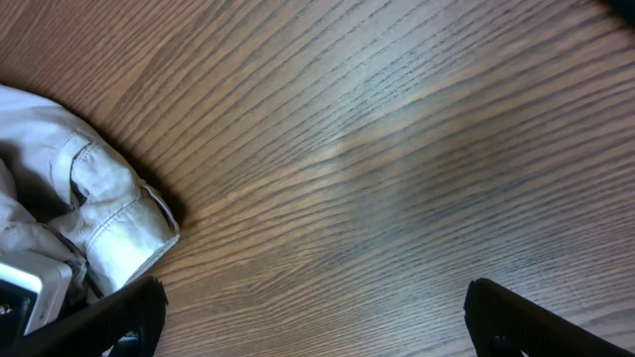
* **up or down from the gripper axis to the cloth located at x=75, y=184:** down
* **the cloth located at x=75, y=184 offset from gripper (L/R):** left: 7.1 inches
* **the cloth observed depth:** 9.5 inches
